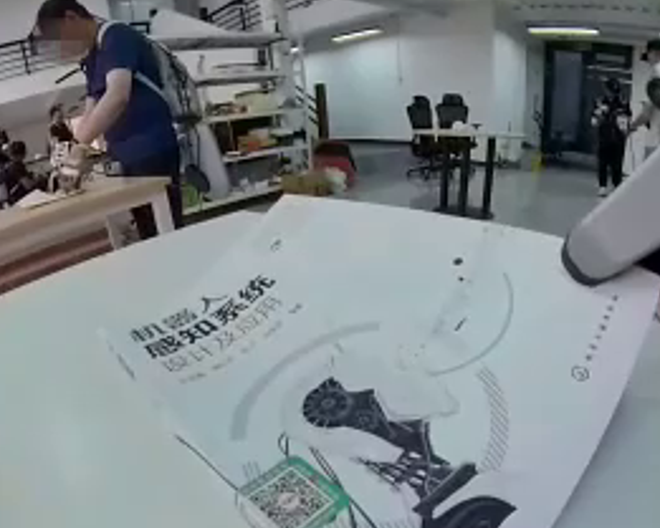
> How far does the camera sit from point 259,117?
4.43 m.
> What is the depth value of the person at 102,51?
1.38 m.
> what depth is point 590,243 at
0.15 m.
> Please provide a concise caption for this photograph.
A publication with Chinese text and a robotic illustration on its cover lies on a table in a workshop-like room.
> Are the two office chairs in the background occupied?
No, they are empty.
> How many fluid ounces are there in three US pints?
Three US pints equal 48 US fluid ounces.
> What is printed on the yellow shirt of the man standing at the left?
His shirt is dark blue, not yellow.
